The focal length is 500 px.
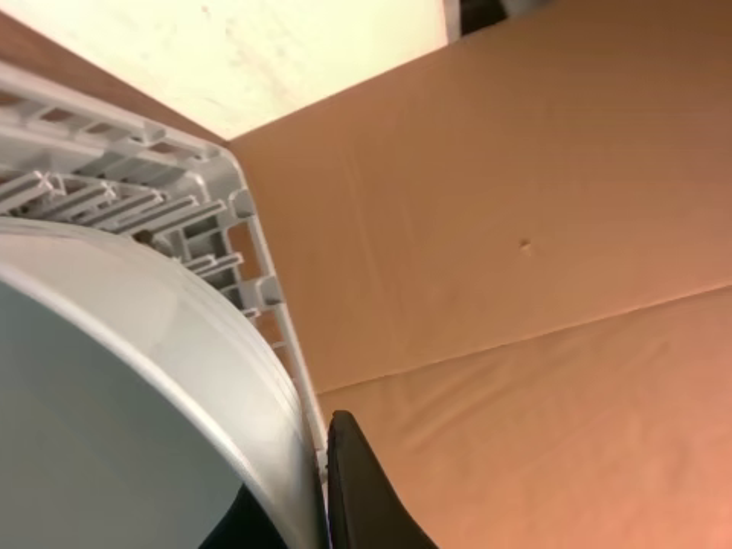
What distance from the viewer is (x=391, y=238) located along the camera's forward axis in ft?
2.297

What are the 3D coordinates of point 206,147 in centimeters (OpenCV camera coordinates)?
(-14.5, -11.6, 43.8)

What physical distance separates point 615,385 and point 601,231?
19.0 centimetres

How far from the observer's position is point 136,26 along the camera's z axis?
1.477ft

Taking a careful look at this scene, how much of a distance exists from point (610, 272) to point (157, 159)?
0.539 m

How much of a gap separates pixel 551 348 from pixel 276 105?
498mm

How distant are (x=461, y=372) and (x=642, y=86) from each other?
1.381ft

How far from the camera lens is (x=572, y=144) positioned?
0.650 m

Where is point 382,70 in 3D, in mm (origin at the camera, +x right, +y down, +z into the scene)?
(21, -289, 704)

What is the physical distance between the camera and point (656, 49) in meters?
0.632

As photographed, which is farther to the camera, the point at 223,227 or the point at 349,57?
the point at 349,57

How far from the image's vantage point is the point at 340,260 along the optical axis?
2.347 ft

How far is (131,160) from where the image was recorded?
37.6 cm

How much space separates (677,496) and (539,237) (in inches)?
13.52

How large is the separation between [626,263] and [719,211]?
11.4cm

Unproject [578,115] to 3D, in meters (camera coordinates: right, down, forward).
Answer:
(0.267, -0.202, 0.649)

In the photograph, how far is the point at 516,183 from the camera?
0.665 m

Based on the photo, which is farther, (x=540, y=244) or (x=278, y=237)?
(x=278, y=237)

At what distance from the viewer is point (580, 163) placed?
648 mm

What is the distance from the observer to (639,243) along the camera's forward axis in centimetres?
63.1

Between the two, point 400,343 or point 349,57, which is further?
point 400,343
